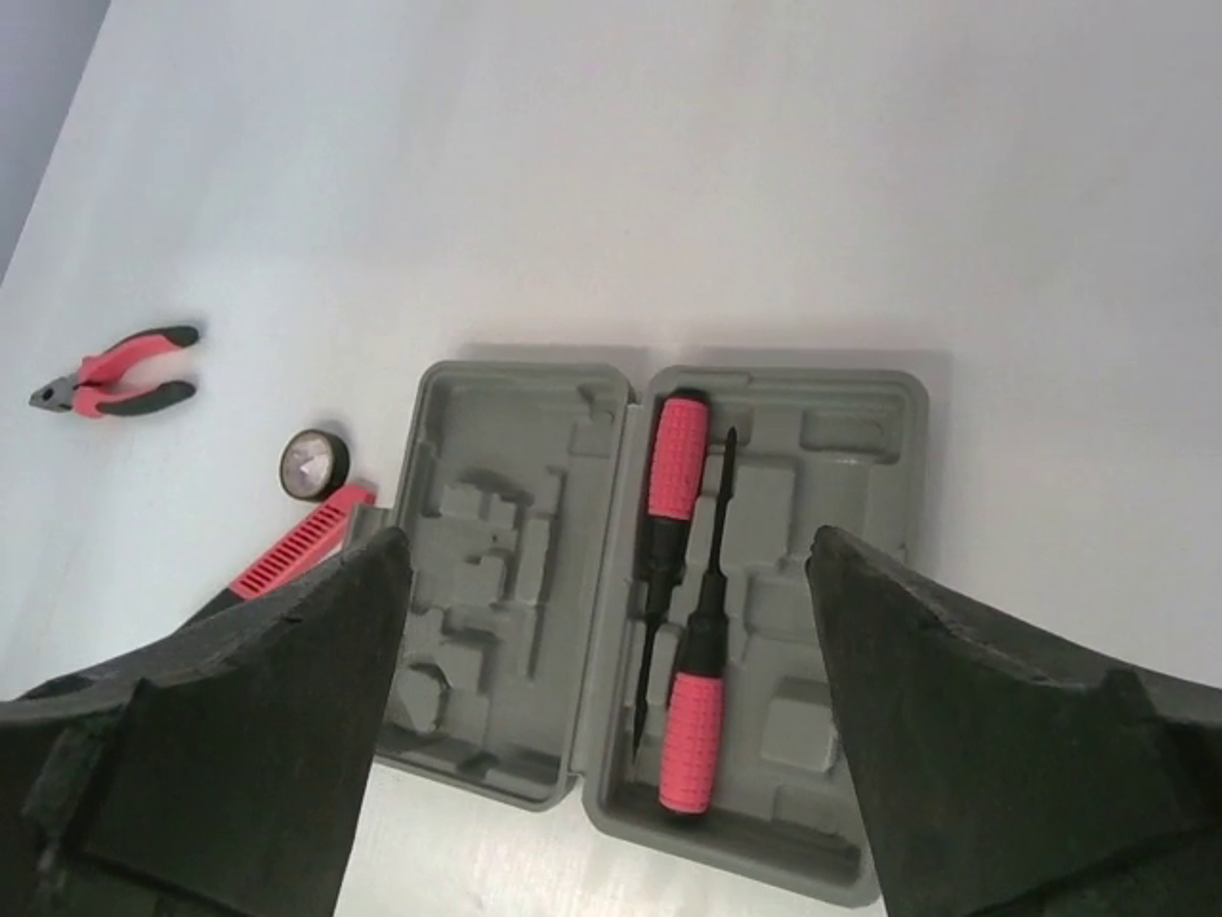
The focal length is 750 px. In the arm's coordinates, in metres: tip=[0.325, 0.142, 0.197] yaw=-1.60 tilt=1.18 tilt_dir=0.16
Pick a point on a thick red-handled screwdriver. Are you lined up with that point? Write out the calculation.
Thick red-handled screwdriver: pixel (680, 440)
Spot straight below the gripper: (791, 593)
Offset right in the image: about -0.041 m
Offset up in the image: about 0.067 m
Image right, in the arm's axes = (cos(yaw), sin(yaw)) = (cos(-1.60), sin(-1.60)) = (-0.029, -1.000)
Image up, in the arm's axes = (-sin(yaw), cos(yaw)) = (1.000, -0.029)
Move = offset right * image right + offset up * image up = -0.041 * (-0.029, -1.000) + 0.067 * (1.000, -0.029) = (0.068, 0.039) m
Goal = tip + move = (0.325, 0.142) + (0.068, 0.039) = (0.393, 0.181) m
Distance to move = sqrt(0.068^2 + 0.039^2) = 0.078 m
Lined up (within 0.02 m)? 0.078 >= 0.02, so no
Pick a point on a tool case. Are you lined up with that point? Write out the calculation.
Tool case: pixel (520, 497)
Spot straight below the gripper: (791, 593)
Offset right in the image: about -0.132 m
Offset up in the image: about 0.051 m
Image right, in the arm's axes = (cos(yaw), sin(yaw)) = (cos(-1.60), sin(-1.60)) = (-0.029, -1.000)
Image up, in the arm's axes = (-sin(yaw), cos(yaw)) = (1.000, -0.029)
Move = offset right * image right + offset up * image up = -0.132 * (-0.029, -1.000) + 0.051 * (1.000, -0.029) = (0.055, 0.131) m
Goal = tip + move = (0.325, 0.142) + (0.055, 0.131) = (0.380, 0.273) m
Distance to move = sqrt(0.055^2 + 0.131^2) = 0.142 m
Lined up (within 0.02 m)? 0.142 >= 0.02, so no
